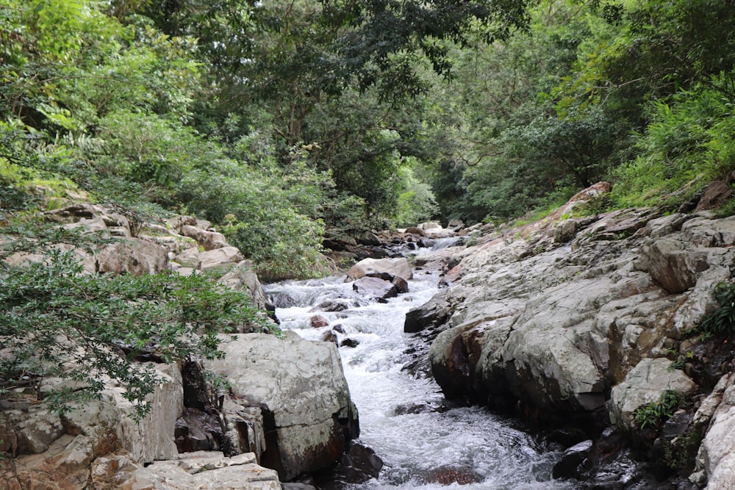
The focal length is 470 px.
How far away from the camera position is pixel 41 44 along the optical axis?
290 inches

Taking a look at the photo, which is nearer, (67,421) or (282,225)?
(67,421)

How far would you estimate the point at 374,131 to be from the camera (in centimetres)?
1941

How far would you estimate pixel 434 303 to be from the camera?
10.0 metres

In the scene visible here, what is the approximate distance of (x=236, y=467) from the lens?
11.5ft

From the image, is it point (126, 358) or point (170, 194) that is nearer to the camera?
point (126, 358)

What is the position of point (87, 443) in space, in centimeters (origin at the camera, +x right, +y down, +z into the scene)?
(-169, 120, 285)

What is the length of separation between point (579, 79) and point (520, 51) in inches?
522

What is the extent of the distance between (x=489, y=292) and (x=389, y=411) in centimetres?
307

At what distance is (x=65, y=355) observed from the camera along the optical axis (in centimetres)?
298

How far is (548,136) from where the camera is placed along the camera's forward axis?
40.3 ft

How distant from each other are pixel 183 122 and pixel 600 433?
14.0m

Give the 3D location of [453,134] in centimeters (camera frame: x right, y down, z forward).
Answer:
(399, -514, 2194)

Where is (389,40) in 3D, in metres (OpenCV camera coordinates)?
(0.23, -2.10, 4.81)

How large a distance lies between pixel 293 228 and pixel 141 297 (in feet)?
31.9

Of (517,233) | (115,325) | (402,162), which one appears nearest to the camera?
(115,325)

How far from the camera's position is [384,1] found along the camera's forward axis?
5191mm

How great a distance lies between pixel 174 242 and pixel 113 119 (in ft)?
12.0

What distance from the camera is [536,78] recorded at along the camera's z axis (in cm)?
1650

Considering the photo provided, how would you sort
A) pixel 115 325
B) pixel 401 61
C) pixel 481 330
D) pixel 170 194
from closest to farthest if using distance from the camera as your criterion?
1. pixel 115 325
2. pixel 401 61
3. pixel 481 330
4. pixel 170 194

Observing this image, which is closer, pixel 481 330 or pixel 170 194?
pixel 481 330

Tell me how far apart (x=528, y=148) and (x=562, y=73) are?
346cm

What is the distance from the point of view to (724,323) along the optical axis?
4.05 metres
